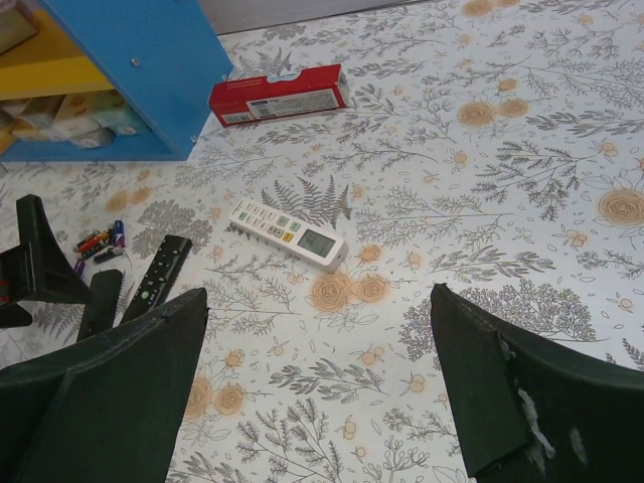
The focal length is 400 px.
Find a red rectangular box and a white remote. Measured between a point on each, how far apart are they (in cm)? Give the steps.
Red rectangular box: pixel (252, 100), depth ≈ 52.0 cm
White remote: pixel (320, 247), depth ≈ 40.5 cm
Offset across the image ≈ 21.4 cm
Depth offset = 52.0 - 40.5 = 11.5 cm
Straight-line distance = √(offset across the image² + depth offset²) = √(21.4² + 11.5²) = 24.3 cm
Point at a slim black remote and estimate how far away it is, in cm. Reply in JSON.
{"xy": [159, 277], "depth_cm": 45.6}
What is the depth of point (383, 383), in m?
0.341
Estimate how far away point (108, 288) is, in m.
0.476
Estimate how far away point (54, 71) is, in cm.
50.9
